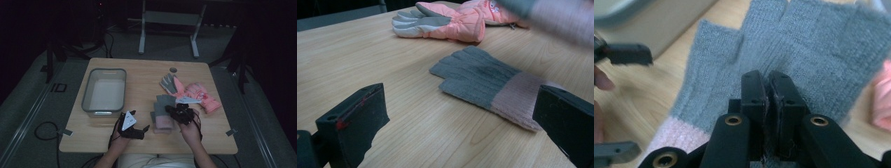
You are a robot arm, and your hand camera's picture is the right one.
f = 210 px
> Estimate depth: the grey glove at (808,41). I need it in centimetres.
approx. 12.2 cm
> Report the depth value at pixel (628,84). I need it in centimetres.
approx. 27.5 cm
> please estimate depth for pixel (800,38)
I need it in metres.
approx. 0.125 m
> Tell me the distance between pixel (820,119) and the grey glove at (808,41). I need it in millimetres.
approx. 63 mm
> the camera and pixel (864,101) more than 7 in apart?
yes
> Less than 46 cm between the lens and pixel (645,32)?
yes
